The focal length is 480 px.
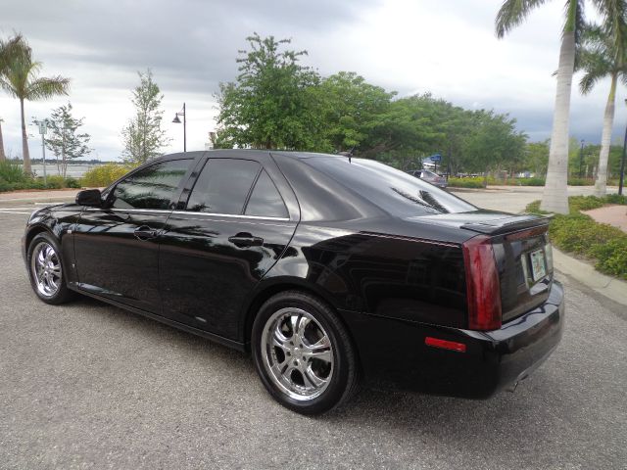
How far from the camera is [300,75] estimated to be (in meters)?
18.7

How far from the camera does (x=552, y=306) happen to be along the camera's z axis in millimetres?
2828

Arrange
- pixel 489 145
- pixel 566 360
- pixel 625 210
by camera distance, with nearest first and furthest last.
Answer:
pixel 566 360, pixel 625 210, pixel 489 145

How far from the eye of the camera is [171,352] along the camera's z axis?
368 centimetres

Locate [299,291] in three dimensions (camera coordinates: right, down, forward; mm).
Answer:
(-83, 328, 2771)

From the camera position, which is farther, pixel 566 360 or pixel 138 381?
pixel 566 360

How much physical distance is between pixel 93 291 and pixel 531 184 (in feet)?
197

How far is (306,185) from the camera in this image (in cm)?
302

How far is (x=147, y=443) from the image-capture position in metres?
2.49

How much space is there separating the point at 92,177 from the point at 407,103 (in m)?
26.6

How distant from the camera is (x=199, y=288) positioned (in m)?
3.26

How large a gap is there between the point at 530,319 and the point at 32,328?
393 centimetres

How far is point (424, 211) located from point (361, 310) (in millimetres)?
830

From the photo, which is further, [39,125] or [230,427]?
[39,125]

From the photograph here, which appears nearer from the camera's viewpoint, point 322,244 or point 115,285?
point 322,244

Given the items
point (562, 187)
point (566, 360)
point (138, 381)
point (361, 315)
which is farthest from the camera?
point (562, 187)

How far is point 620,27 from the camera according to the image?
1395 cm

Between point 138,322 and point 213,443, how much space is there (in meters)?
2.12

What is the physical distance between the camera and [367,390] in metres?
3.19

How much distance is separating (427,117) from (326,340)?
41.4m

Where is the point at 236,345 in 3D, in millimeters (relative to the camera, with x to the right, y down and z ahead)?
(-508, 728, 3145)

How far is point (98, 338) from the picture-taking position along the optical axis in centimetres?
392

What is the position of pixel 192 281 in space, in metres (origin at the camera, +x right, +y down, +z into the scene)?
(-0.84, 0.32, 3.30)
